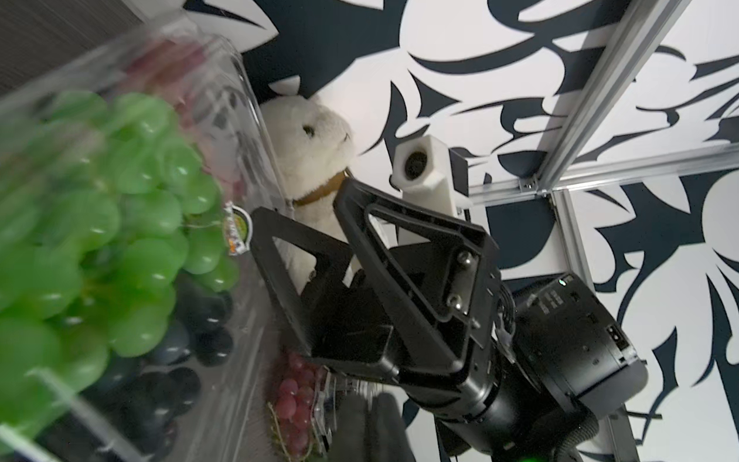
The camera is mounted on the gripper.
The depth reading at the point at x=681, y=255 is 775 mm.
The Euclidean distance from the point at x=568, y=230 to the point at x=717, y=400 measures 352 mm.
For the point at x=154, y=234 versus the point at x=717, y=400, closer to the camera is the point at x=154, y=234.
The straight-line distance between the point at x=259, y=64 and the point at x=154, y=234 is 292 mm.
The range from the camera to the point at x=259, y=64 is 385 mm.
